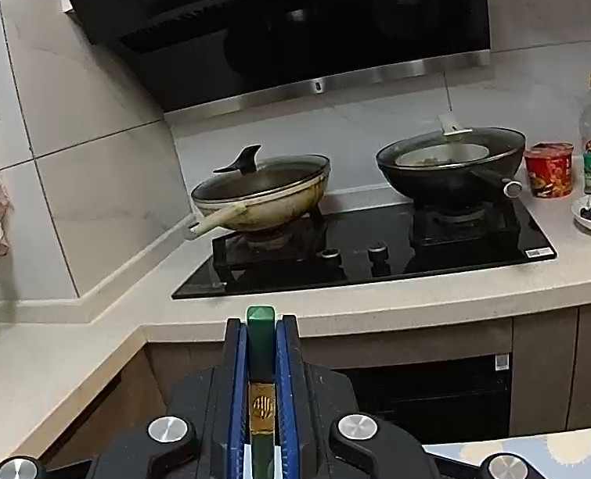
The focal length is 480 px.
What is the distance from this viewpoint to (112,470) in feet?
0.221

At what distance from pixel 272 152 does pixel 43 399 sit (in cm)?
89.1

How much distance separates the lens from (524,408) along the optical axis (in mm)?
791

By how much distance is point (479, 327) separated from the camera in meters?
0.750

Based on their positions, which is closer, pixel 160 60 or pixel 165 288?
pixel 165 288

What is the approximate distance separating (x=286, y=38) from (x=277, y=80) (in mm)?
122

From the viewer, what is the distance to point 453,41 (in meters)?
1.040

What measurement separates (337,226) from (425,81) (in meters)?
0.438

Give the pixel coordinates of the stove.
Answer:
(369, 249)

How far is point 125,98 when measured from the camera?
3.785ft

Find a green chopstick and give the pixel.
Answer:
(262, 441)

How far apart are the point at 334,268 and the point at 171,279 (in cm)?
39.2

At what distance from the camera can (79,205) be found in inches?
37.73

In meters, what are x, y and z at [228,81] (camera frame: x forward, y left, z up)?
(1.194, 0.170, 0.405)

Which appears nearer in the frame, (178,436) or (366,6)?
(178,436)

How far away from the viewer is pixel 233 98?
4.084 feet

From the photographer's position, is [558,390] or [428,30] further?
[428,30]

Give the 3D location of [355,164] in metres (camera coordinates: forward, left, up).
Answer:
(1.286, -0.162, 0.200)

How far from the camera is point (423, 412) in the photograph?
2.739 ft
